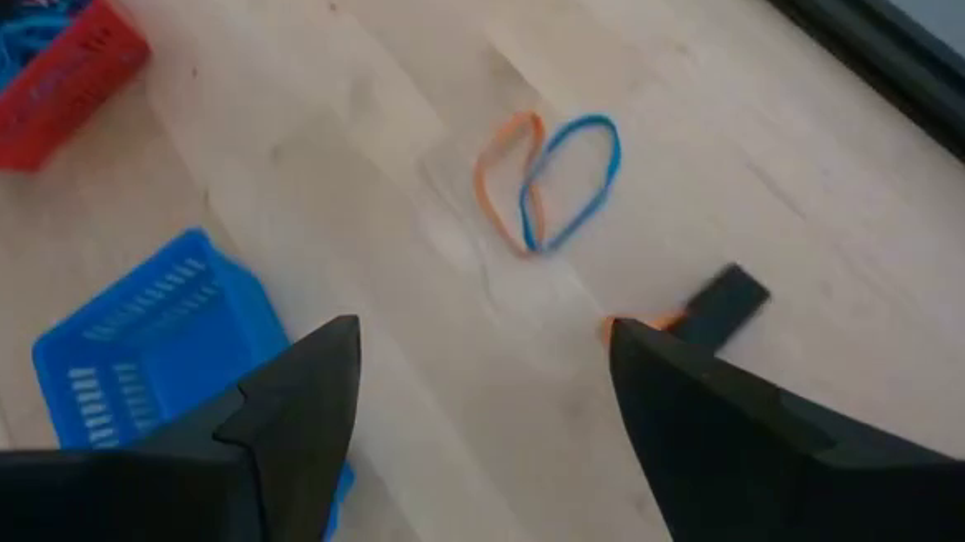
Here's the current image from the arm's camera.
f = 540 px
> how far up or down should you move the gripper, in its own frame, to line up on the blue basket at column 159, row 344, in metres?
0.106m down
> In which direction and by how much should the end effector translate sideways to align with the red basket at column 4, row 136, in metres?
0.279m to the left
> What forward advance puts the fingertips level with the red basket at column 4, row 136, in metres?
0.234m
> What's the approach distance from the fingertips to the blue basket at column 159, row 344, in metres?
0.176m
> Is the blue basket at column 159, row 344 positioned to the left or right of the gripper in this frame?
left
